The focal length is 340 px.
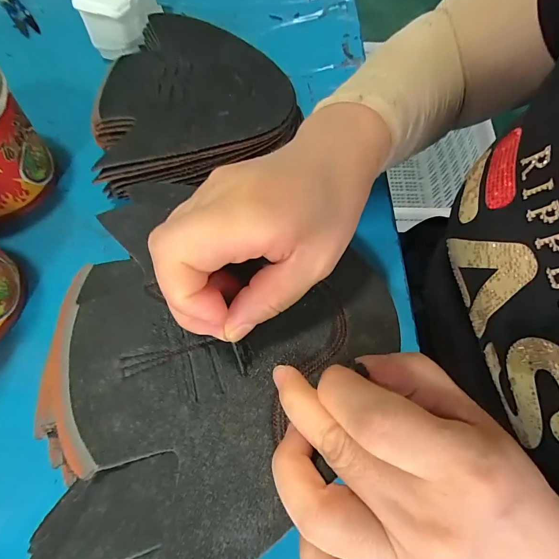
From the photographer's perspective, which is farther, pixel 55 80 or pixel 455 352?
pixel 55 80

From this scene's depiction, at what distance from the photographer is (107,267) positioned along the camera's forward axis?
8.41 inches

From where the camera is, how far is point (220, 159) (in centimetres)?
30.4

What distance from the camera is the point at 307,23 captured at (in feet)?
1.516

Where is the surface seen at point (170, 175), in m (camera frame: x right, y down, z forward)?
(-0.091, -0.087, 0.298)

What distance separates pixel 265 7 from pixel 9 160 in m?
0.379

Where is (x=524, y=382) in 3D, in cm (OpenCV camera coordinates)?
(13.2, 5.6, 17.6)

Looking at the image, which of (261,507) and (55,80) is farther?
(55,80)

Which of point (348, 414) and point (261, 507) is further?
point (261, 507)

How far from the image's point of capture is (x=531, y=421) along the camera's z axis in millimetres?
173

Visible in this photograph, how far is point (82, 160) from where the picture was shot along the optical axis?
351 mm

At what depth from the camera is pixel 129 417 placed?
16.5 centimetres

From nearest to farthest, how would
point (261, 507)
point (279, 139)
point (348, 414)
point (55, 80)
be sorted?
point (348, 414), point (261, 507), point (279, 139), point (55, 80)

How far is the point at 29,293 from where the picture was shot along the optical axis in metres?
0.283

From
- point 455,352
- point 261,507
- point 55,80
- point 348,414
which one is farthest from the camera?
point 55,80

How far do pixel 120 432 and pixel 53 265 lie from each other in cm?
19.6

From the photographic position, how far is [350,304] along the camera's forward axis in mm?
197

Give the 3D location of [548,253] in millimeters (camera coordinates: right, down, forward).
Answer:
(134, -12, 166)

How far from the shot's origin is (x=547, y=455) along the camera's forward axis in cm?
16.7

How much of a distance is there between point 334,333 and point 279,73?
294 mm

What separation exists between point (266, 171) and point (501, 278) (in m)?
0.142

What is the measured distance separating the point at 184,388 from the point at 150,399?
1.7 cm
